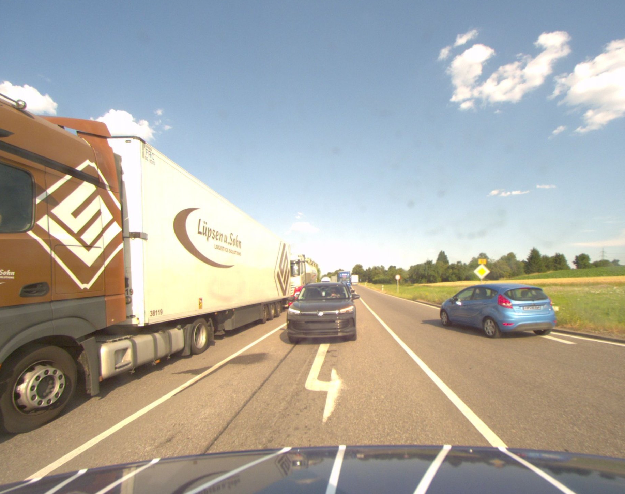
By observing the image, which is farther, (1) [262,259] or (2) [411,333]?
(1) [262,259]

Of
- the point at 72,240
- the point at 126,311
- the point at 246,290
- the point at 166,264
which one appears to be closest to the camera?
the point at 72,240

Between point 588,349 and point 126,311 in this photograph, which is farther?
point 588,349

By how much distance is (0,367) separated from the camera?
3.22m

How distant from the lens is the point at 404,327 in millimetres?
10762

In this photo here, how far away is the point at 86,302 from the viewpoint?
4.34 meters

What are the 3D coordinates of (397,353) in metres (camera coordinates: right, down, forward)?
(2.01, 2.47, 6.81)

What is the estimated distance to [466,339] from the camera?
815 centimetres

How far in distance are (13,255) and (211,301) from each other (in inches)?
178

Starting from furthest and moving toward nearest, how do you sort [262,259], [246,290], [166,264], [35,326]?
1. [262,259]
2. [246,290]
3. [166,264]
4. [35,326]

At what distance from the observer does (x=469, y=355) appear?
20.5 feet

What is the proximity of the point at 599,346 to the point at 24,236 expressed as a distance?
1056 centimetres

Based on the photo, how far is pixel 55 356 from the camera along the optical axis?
13.7 ft

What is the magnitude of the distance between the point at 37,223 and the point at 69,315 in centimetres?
111

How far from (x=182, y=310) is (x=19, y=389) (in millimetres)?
3058

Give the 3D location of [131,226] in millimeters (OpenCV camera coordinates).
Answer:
(-2826, -278, 5344)

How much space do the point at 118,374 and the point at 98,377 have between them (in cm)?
37

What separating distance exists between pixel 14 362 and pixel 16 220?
1501 millimetres

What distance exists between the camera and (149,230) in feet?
18.6

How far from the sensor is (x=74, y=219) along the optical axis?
431 centimetres

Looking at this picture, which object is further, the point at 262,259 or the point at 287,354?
the point at 262,259

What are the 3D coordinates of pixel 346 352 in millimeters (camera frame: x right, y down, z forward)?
(840, 2558, 7177)

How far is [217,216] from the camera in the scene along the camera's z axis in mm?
8625
